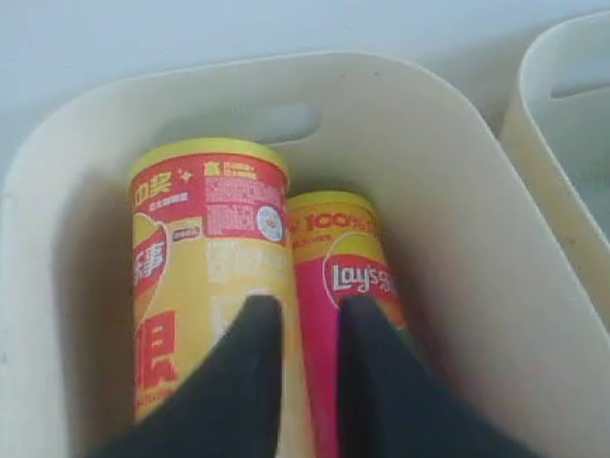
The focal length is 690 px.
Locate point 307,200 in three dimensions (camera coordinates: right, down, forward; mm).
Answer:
(1, -14, 339)

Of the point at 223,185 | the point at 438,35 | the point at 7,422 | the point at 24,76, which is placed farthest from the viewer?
the point at 438,35

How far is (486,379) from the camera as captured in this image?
308 millimetres

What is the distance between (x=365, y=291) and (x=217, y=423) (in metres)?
0.244

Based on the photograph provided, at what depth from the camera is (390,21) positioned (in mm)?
296

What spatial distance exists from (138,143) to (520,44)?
0.187 m

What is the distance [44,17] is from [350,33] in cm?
12.3

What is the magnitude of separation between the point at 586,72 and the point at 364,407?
314 mm

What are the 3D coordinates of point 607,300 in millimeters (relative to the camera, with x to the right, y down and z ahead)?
(110, 26, 253)

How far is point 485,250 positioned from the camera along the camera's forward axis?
290 mm

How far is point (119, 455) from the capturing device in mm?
69

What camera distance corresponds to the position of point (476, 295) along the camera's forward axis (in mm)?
303

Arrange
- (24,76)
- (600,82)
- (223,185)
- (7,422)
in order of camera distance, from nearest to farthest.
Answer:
(7,422) < (24,76) < (223,185) < (600,82)

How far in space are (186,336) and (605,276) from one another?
0.156 meters

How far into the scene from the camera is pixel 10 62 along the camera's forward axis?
256 millimetres

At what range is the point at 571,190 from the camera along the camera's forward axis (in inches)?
10.67

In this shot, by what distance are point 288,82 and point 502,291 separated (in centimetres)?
12.5

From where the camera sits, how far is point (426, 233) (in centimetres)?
33.4

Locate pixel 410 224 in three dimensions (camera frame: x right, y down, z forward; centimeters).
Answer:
(5.3, -0.2, 34.4)

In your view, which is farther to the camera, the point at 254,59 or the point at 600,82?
the point at 600,82

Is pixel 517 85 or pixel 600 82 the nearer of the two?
pixel 517 85

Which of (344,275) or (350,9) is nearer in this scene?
(350,9)

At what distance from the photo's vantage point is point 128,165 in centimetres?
29.8
